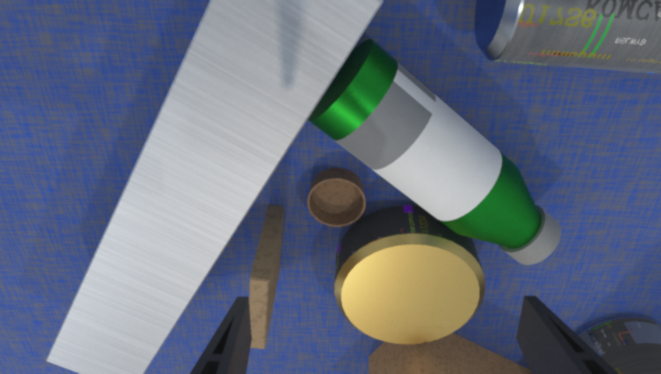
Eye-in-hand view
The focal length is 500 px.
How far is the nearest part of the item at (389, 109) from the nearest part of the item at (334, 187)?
2.0 cm.

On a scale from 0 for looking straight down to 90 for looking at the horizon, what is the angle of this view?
33°.

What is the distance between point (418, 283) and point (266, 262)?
8.6 cm.

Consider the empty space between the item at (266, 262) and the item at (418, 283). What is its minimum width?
3.4 cm.

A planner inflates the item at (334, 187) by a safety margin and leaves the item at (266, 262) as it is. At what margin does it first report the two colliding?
1.7 cm.

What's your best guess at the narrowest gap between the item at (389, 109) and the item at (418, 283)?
0.4 cm.

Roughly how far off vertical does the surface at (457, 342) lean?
0°.

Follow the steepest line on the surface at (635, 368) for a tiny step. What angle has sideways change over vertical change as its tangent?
0°.

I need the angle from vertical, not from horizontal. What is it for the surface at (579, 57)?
48°.

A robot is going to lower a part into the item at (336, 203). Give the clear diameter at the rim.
3.0 cm.

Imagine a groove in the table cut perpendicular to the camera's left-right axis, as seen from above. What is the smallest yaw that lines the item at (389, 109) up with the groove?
54°.

